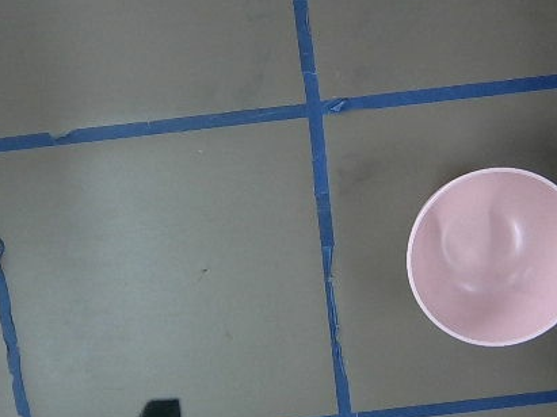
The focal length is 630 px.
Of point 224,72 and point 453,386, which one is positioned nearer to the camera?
point 224,72

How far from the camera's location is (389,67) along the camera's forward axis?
43.5cm

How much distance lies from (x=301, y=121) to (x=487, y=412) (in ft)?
0.86

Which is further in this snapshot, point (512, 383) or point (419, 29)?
point (512, 383)

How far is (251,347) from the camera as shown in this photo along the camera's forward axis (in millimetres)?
478

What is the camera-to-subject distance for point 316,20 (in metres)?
0.43

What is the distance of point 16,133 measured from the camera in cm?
45.8

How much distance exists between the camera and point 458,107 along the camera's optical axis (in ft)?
1.44

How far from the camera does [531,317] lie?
417 mm

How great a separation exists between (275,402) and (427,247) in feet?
0.55

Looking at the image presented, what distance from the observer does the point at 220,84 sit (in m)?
0.44

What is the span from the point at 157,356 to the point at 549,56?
0.36m

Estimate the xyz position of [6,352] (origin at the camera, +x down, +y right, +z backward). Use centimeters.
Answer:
(10.8, -20.3, -48.9)

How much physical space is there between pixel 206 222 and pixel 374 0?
19.8 cm

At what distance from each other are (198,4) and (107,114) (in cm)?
10.0

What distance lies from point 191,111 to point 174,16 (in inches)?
2.61

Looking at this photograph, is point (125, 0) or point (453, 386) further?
point (453, 386)

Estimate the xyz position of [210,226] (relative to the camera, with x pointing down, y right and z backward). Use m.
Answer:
(0.013, -0.049, -0.463)

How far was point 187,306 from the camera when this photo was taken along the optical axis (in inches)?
18.69

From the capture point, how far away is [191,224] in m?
0.46

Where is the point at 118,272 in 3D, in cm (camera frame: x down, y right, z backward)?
(4.7, -11.7, -47.3)
